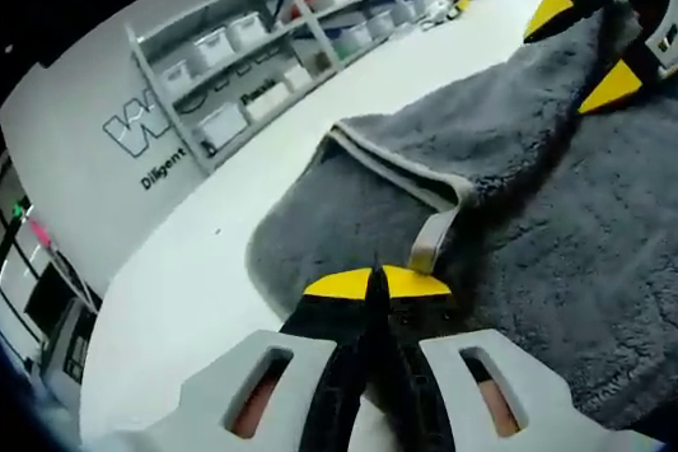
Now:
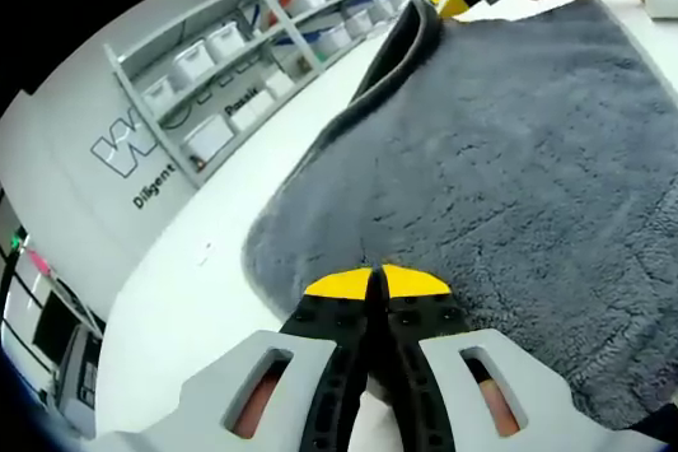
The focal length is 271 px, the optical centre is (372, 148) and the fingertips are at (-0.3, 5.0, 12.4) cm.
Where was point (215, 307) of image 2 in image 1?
[217, 297]
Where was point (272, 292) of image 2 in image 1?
[275, 289]
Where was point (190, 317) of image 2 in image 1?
[189, 305]
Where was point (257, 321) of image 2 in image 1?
[262, 316]
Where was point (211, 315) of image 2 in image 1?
[213, 305]
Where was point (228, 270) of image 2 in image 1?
[232, 262]
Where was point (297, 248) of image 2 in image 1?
[303, 248]
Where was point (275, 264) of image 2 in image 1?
[280, 262]
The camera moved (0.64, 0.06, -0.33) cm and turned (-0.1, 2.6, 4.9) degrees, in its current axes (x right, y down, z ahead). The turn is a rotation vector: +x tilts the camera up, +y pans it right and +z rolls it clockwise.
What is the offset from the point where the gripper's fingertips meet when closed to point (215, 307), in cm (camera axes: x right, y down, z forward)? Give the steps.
Match in image 1: (217, 297)
Lens distortion: too large to triangulate
Estimated depth: about 19.2 cm
Right of the camera: about -14.8 cm
Down from the camera: about 15.0 cm
Offset = (right, down, depth) - fingertips = (-14.8, 15.0, 19.2) - (-0.3, 5.0, 12.4) = (-14.5, 10.0, 6.8) cm
Between the fingers? no
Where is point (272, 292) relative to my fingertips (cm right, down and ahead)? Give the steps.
Match in image 1: (275, 289)
Lens distortion: too large to triangulate
Estimated depth: about 14.6 cm
Right of the camera: about -6.3 cm
Down from the camera: about 9.1 cm
Offset = (right, down, depth) - fingertips = (-6.3, 9.1, 14.6) - (-0.3, 5.0, 12.4) = (-6.0, 4.1, 2.2) cm
Between the fingers? no
